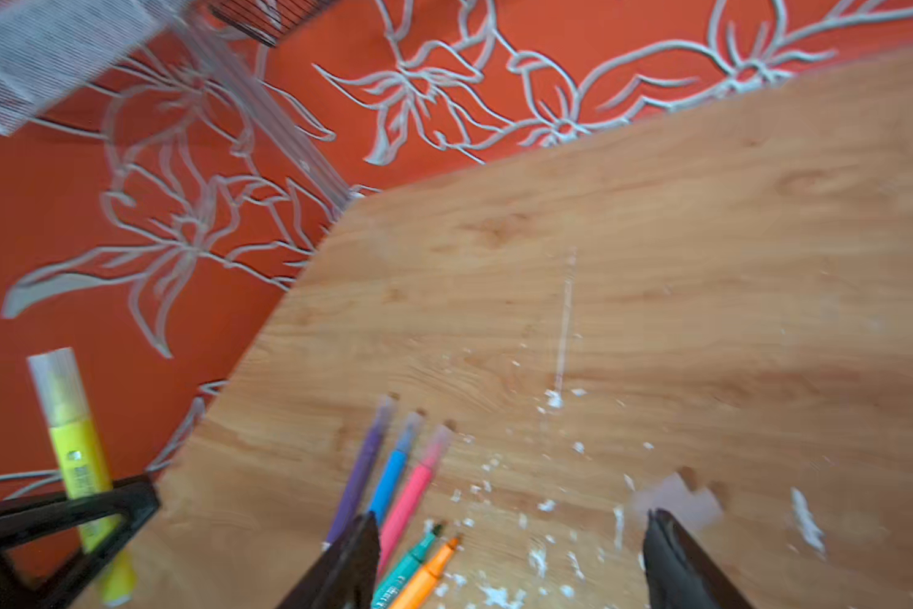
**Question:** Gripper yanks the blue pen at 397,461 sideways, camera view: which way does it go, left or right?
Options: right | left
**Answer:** right

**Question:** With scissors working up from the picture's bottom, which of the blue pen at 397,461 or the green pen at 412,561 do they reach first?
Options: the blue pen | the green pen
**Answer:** the green pen

